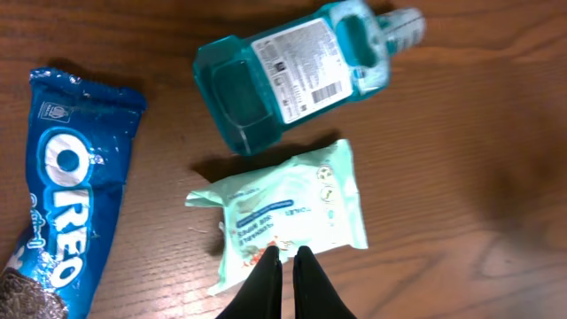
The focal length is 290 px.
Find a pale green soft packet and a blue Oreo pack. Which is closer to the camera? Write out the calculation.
Pale green soft packet: at (290, 202), depth: about 20.5 cm
Blue Oreo pack: at (85, 113), depth: about 16.3 cm
Depths: 16.3 < 20.5
Closer to the camera: blue Oreo pack
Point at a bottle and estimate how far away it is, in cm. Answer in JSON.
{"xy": [276, 76], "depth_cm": 18.3}
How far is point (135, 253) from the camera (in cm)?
19.8
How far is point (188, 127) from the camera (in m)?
0.20
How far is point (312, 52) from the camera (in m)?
0.19
